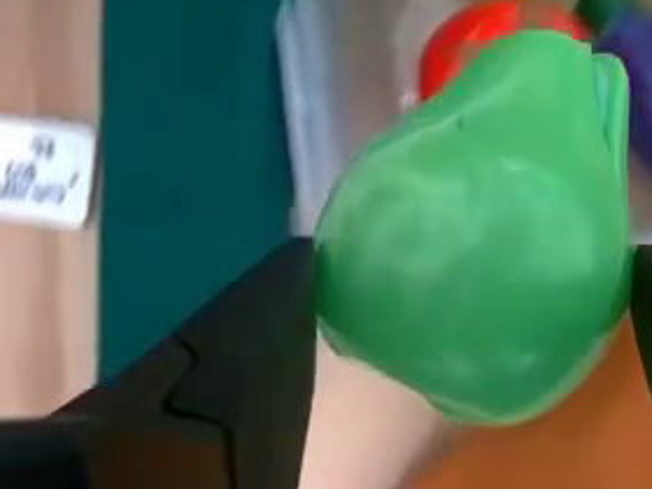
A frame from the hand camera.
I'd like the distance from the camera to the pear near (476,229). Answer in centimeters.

10.0 centimeters.

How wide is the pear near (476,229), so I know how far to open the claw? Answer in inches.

1.7 inches.

